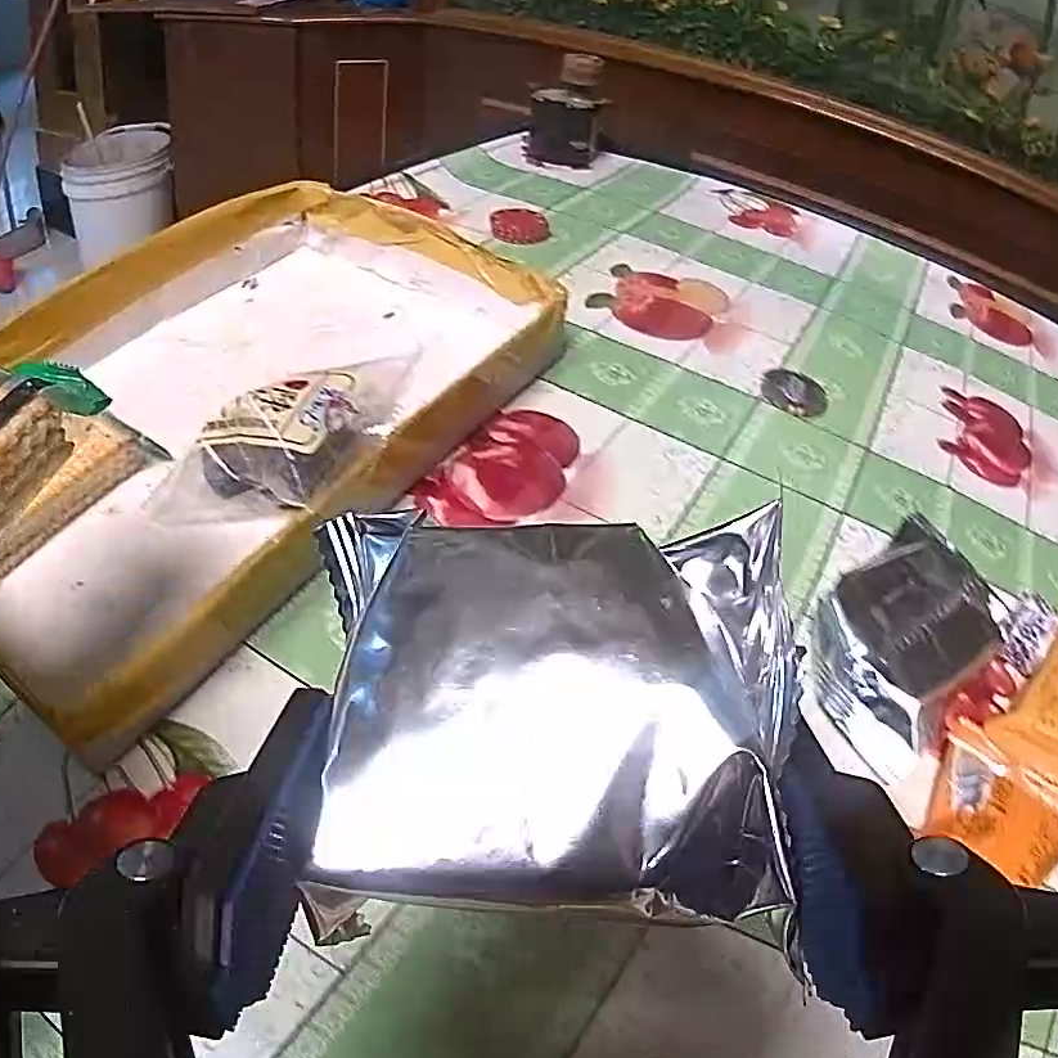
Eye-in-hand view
As the camera sees it, on which side, right or left, is the silver foil pouch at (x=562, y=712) free to be touched without a sideways swipe also catching the orange packet at (x=1004, y=811)?
left
Someone ordered these by distance from the lens, farthest first: the orange packet at (x=1004, y=811), then the silver foil pouch. Is that correct or wrong?
correct
Sweeping sideways from the photo's centre, which direction gets you to the edge without ever passing the orange packet at (x=1004, y=811), right or left?
left
